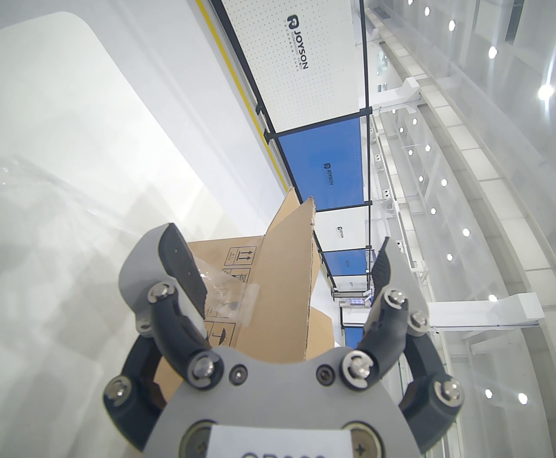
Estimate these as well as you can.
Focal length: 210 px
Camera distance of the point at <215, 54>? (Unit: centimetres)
155.9cm
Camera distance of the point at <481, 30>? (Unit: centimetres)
545.2cm
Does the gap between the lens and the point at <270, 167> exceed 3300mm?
no
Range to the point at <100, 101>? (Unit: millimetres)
258mm
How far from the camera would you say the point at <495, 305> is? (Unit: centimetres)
552.8cm
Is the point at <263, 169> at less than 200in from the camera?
yes
